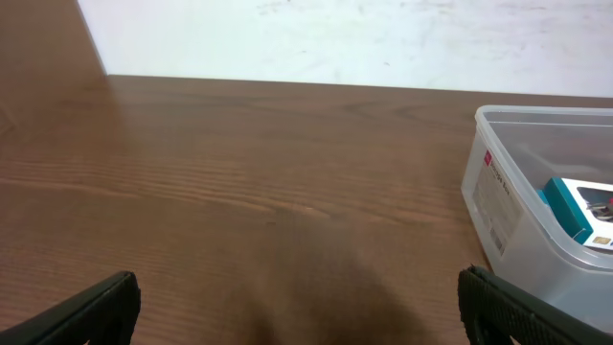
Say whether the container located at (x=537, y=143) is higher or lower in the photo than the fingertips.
Higher.
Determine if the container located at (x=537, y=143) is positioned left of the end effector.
no
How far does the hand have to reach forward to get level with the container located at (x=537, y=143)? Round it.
24 cm forward.
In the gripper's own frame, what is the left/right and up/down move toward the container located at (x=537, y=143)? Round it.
24 cm right; 4 cm down.
